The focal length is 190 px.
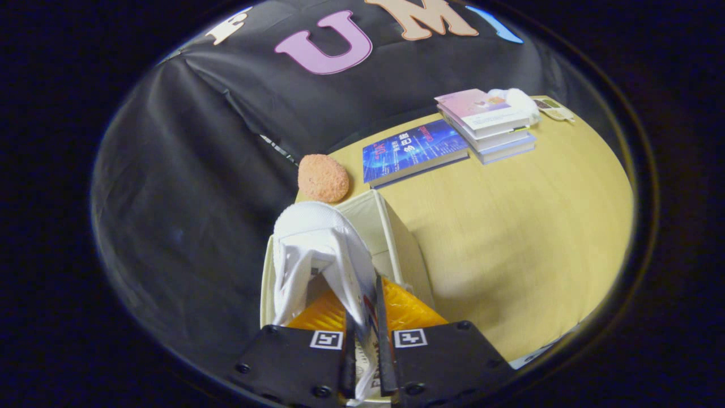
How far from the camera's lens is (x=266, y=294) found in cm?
18.9

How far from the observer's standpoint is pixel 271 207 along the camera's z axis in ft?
2.32

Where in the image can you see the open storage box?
[397,237]

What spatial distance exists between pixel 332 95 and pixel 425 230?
0.65 metres

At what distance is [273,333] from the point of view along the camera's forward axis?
6.1 centimetres

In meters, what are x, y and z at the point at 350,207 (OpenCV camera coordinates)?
(-0.020, -0.005, 0.227)

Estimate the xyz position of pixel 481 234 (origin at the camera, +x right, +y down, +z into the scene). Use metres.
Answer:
(0.197, 0.047, 0.275)

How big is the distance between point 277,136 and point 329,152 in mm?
262

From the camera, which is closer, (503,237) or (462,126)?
(503,237)

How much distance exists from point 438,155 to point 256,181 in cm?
66.5

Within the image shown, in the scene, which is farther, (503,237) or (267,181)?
(267,181)

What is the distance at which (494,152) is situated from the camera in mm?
319

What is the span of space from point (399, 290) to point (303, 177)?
46.2 cm

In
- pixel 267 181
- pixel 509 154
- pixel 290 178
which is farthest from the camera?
pixel 290 178

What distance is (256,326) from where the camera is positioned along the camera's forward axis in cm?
43.7

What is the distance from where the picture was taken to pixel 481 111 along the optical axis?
31.4 centimetres

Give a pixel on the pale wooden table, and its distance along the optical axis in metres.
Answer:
(510, 237), 0.243 metres

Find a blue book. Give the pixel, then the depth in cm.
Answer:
(413, 150), 42.8 cm

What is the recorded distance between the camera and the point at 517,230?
0.24 meters

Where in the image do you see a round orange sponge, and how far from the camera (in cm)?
[322,179], 46.3 cm

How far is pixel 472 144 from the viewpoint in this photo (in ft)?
1.15
